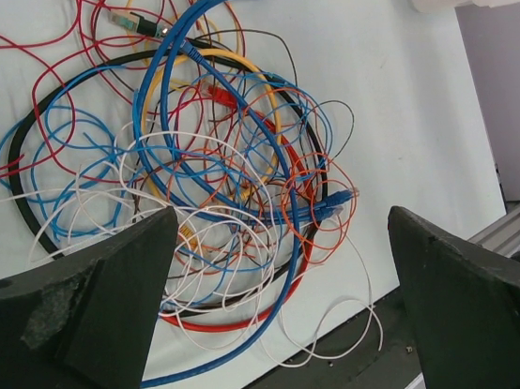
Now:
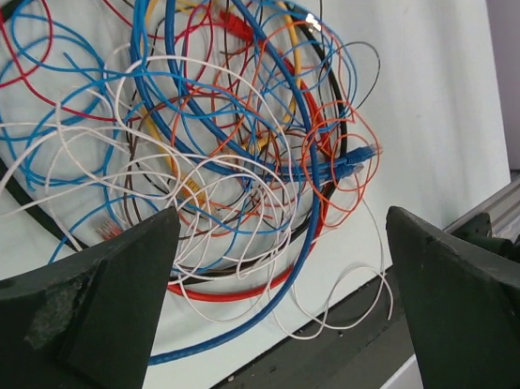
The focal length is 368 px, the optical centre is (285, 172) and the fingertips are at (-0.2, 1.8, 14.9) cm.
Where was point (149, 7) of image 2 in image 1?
[149, 90]
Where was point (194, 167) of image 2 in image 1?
[186, 217]
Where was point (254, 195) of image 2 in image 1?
[242, 238]
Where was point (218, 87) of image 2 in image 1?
[207, 151]
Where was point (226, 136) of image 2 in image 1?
[214, 189]
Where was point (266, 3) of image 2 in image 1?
[248, 76]
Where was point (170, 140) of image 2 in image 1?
[166, 196]
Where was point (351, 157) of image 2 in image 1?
[329, 200]
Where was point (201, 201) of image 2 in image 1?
[194, 245]
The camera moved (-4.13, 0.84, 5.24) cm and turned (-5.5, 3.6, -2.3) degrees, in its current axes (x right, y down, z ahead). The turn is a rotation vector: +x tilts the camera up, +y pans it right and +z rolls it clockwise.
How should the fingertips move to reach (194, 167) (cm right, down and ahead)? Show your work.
Match in image 1: (186, 217)
Lens distortion: small
Without the rotation = (186, 217) rotated by (5.5, -3.6, 2.3) degrees = (160, 177)
Parallax in x = 160 − 194 = -34 px
Pixels from centre = 160 − 285 = -125 px
Depth = (focal length × move right − pixels from centre × move ahead) ÷ parallax = (368 × (-4.13) − (-125) × 5.24) ÷ (-34) = (-1519.84 − (-655)) ÷ (-34) = -864.84 ÷ (-34) = 25.4 cm
Right of the camera = (x − centre x) × depth ÷ focal length = (194 − 285) × 25.4 ÷ 368 = -6.3 cm
Down from the camera = (y − centre y) × depth ÷ focal length = (167 − 172) × 25.4 ÷ 368 = -0.3 cm
Offset = (right, down, depth) − fingertips = (-6.3, -0.3, 25.4) − (-0.2, 1.8, 14.9) = (-6.1, -2.1, 10.5) cm
Would closing now pinch that exact spot? no
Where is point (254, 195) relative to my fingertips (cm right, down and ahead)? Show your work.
Match in image 1: (242, 238)
Lens distortion: small
Without the rotation = (242, 238) rotated by (5.5, -3.6, 2.3) degrees = (217, 200)
Parallax in x = 217 − 254 = -37 px
Pixels from centre = 217 − 285 = -68 px
Depth = (focal length × move right − pixels from centre × move ahead) ÷ parallax = (368 × (-4.13) − (-68) × 5.24) ÷ (-37) = (-1519.84 − (-356.32)) ÷ (-37) = -1163.52 ÷ (-37) = 31.4 cm
Right of the camera = (x − centre x) × depth ÷ focal length = (254 − 285) × 31.4 ÷ 368 = -2.6 cm
Down from the camera = (y − centre y) × depth ÷ focal length = (195 − 172) × 31.4 ÷ 368 = 2.0 cm
Offset = (right, down, depth) − fingertips = (-2.6, 2.0, 31.4) − (-0.2, 1.8, 14.9) = (-2.4, 0.2, 16.5) cm
Would closing now pinch that exact spot? no
